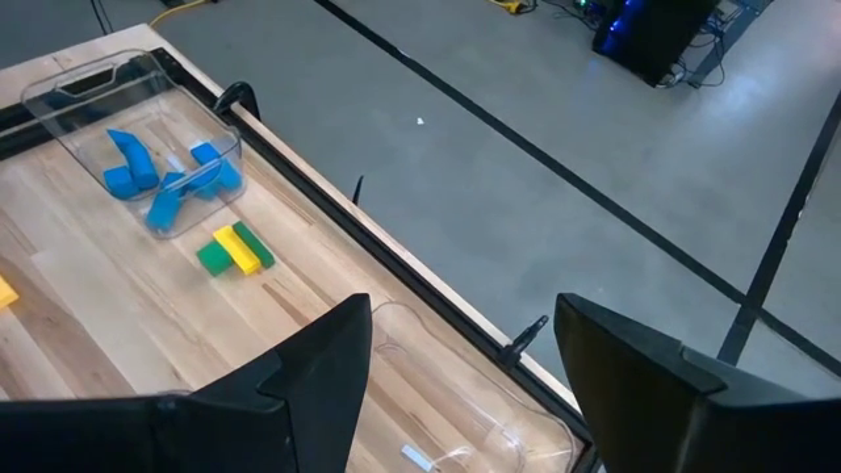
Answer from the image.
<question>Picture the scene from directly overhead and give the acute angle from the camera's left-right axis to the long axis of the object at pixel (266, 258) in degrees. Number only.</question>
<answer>46</answer>
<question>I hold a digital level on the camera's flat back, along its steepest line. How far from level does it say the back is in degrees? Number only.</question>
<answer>33</answer>
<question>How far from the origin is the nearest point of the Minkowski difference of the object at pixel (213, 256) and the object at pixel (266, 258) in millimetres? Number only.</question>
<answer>27</answer>
